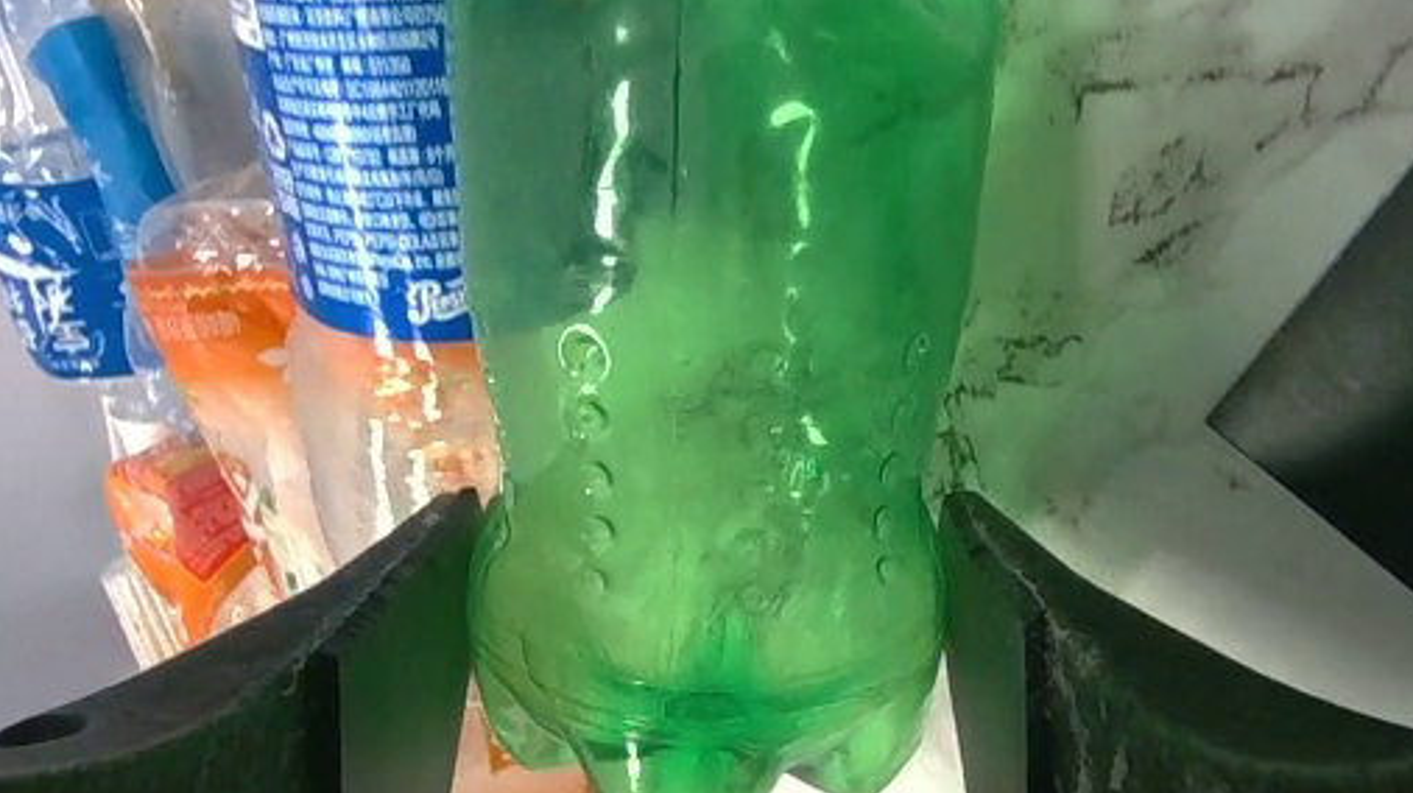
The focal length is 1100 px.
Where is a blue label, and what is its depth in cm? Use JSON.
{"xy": [353, 65], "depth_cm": 13.7}
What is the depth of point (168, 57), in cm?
21.9
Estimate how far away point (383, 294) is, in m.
0.15
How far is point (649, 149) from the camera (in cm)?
10.5
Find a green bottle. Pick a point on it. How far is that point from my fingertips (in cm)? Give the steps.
Where the fingertips would meet: at (722, 523), depth ~ 14.9 cm
Green bottle: at (702, 261), depth ~ 10.8 cm
Ahead = object depth - fingertip depth = 10.8 - 14.9 = -4.1 cm
Right of the fingertips ~ 0.0 cm
Down from the fingertips ~ -3.1 cm
Distance = sqrt(ahead**2 + right**2 + down**2) = sqrt((-4.1)**2 + 0.0**2 + (-3.1)**2) = 5.1 cm
